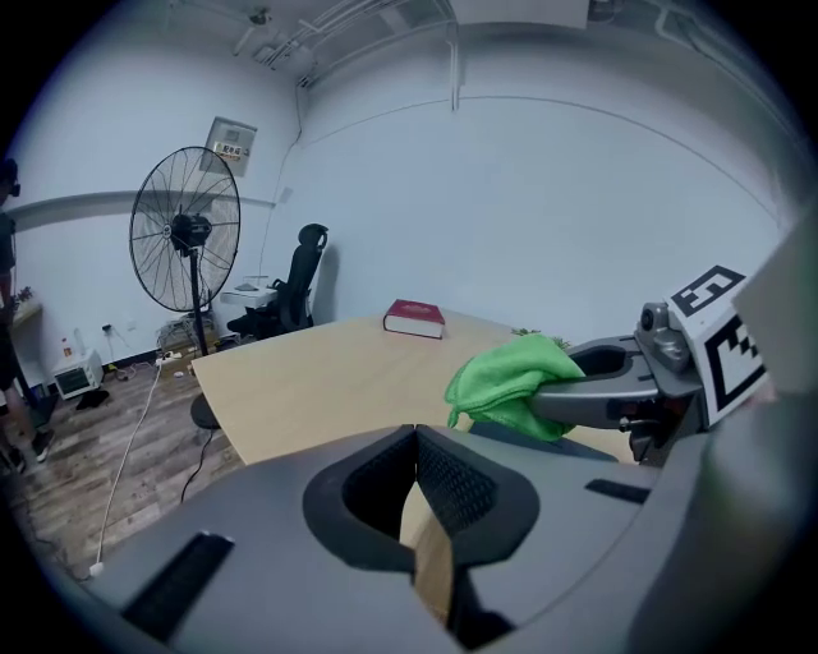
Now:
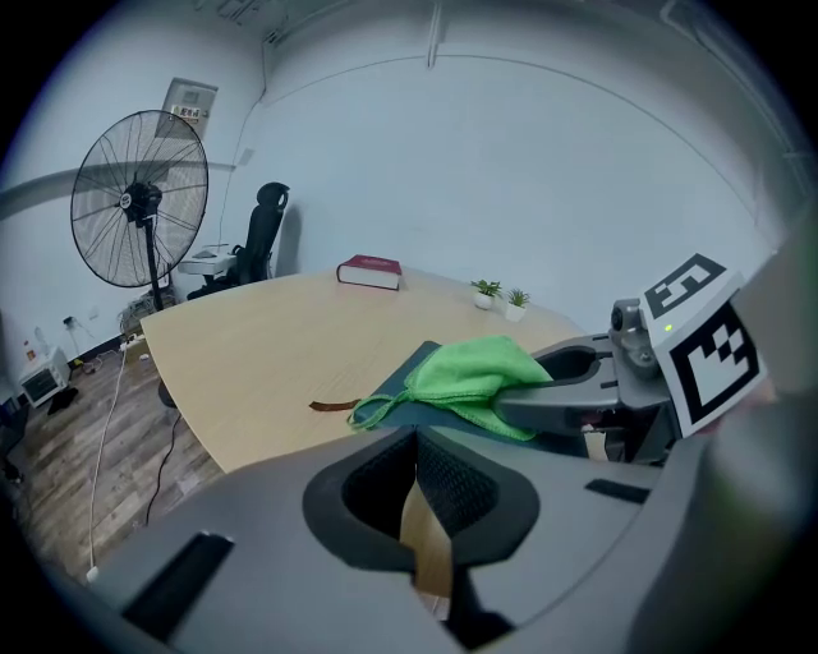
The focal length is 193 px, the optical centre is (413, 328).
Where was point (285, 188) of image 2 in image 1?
[324, 229]
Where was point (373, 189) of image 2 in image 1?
[408, 232]
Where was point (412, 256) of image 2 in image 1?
[443, 294]
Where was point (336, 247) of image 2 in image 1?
[373, 286]
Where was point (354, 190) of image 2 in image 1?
[390, 233]
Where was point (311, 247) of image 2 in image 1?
[348, 285]
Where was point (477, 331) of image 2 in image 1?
hidden
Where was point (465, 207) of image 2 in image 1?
[498, 249]
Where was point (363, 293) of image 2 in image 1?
[409, 343]
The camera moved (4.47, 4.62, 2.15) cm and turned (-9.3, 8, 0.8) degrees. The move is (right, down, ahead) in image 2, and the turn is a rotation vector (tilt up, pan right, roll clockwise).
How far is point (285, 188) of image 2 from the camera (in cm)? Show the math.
Match in image 1: (324, 229)
Lens distortion: too large to triangulate
Estimated depth ≈ 96.4 cm
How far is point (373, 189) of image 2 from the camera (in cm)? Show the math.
Match in image 1: (408, 232)
Lens distortion: too large to triangulate
Estimated depth ≈ 98.4 cm
